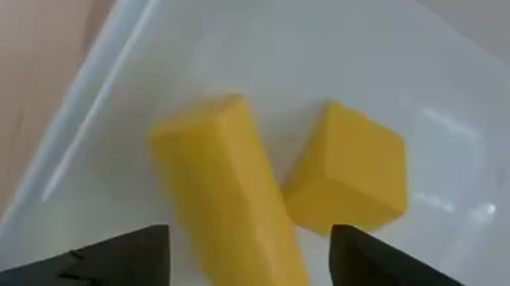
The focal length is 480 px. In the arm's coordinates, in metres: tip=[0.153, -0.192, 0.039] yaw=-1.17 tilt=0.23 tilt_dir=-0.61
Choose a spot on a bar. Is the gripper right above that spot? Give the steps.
Bar: at (224, 196)
Going straight down, the gripper lands at: (228, 215)
Offset right in the image ≈ -0.001 m
Offset up in the image ≈ 0.006 m
Image right, in the arm's axes = (cos(yaw), sin(yaw)) = (cos(-1.17), sin(-1.17)) = (0.390, -0.921)
Image up, in the arm's axes = (-sin(yaw), cos(yaw)) = (0.921, 0.390)
Move = offset right * image right + offset up * image up = -0.001 * (0.390, -0.921) + 0.006 * (0.921, 0.390) = (0.005, 0.003) m
Target = tip + move = (0.153, -0.192) + (0.005, 0.003) = (0.158, -0.189) m
Distance to move = sqrt(0.005^2 + 0.003^2) = 0.006 m
Lined up (within 0.02 m)? 0.006 < 0.02, so yes
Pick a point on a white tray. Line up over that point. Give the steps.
White tray: at (99, 71)
Going straight down, the gripper lands at: (228, 215)
Offset right in the image ≈ -0.033 m
Offset up in the image ≈ 0.039 m
Image right, in the arm's axes = (cos(yaw), sin(yaw)) = (cos(-1.17), sin(-1.17)) = (0.390, -0.921)
Image up, in the arm's axes = (-sin(yaw), cos(yaw)) = (0.921, 0.390)
Move = offset right * image right + offset up * image up = -0.033 * (0.390, -0.921) + 0.039 * (0.921, 0.390) = (0.023, 0.046) m
Target = tip + move = (0.153, -0.192) + (0.023, 0.046) = (0.176, -0.146) m
Distance to move = sqrt(0.023^2 + 0.046^2) = 0.051 m
Lined up before moving (within 0.02 m)? 0.051 >= 0.02, so no
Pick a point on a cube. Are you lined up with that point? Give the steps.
Cube: at (348, 168)
Going straight down, the gripper lands at: (228, 215)
Offset right in the image ≈ 0.042 m
Offset up in the image ≈ 0.008 m
Image right, in the arm's axes = (cos(yaw), sin(yaw)) = (cos(-1.17), sin(-1.17)) = (0.390, -0.921)
Image up, in the arm's axes = (-sin(yaw), cos(yaw)) = (0.921, 0.390)
Move = offset right * image right + offset up * image up = 0.042 * (0.390, -0.921) + 0.008 * (0.921, 0.390) = (0.024, -0.036) m
Target = tip + move = (0.153, -0.192) + (0.024, -0.036) = (0.177, -0.228) m
Distance to move = sqrt(0.024^2 + (-0.036)^2) = 0.043 m
Lined up (within 0.02 m)? 0.043 >= 0.02, so no
